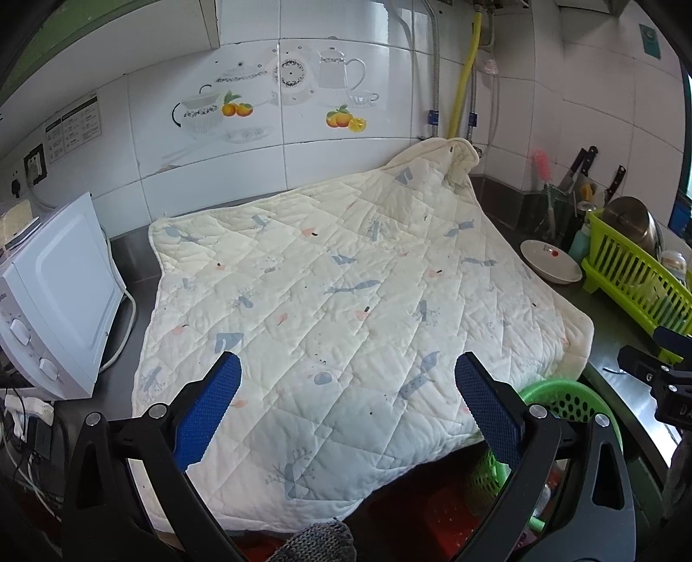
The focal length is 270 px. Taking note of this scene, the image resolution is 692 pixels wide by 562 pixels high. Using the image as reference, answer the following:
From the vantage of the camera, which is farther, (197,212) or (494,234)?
(494,234)

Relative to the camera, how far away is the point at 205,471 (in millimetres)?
206

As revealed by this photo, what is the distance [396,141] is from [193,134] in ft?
1.575

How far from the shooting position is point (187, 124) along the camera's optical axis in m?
0.397

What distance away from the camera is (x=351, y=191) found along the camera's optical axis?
1.970ft

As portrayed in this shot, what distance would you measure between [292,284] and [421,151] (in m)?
0.425

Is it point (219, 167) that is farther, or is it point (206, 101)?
point (219, 167)

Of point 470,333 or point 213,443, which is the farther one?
point 470,333

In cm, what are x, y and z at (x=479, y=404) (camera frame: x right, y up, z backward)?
(4.9, -4.7, -8.4)

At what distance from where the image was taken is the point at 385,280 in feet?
1.597

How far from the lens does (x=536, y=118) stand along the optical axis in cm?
52.1

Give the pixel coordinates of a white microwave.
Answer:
(56, 302)

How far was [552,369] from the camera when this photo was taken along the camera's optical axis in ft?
1.127

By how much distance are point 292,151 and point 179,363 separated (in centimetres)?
47.1

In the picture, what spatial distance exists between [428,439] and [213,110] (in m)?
0.652

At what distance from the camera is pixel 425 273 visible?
0.502 meters

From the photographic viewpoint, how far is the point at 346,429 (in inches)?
10.45

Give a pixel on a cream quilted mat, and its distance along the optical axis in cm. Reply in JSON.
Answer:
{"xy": [346, 294], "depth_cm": 45.5}

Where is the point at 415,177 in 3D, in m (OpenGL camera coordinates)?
(0.152, 0.229, -0.556)
